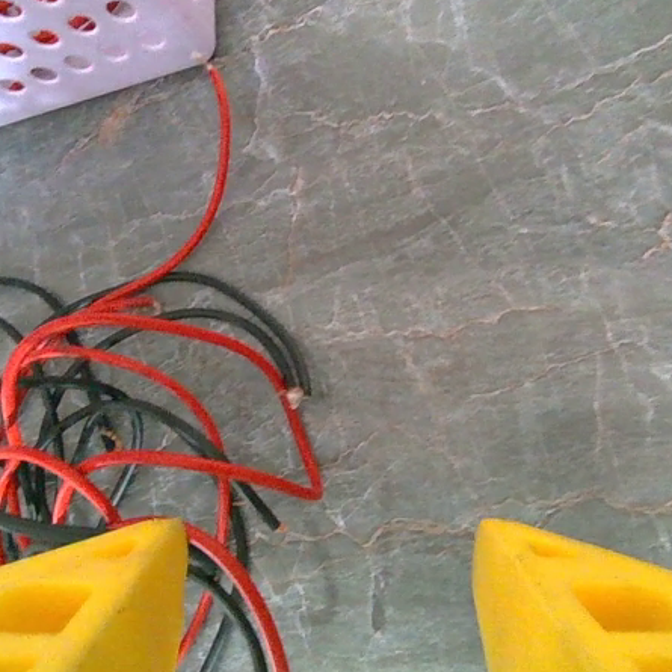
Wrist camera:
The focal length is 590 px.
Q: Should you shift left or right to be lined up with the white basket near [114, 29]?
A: left
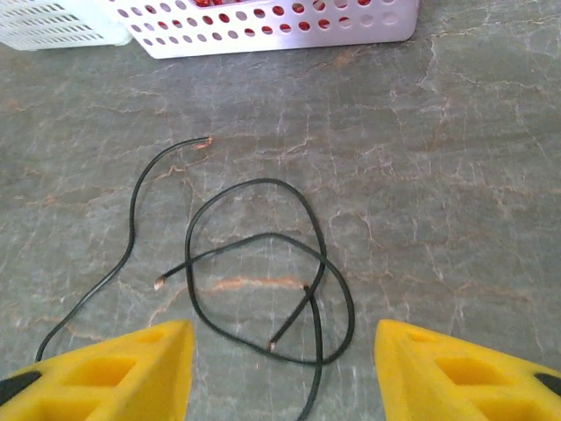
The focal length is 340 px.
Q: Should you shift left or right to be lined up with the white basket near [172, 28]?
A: left
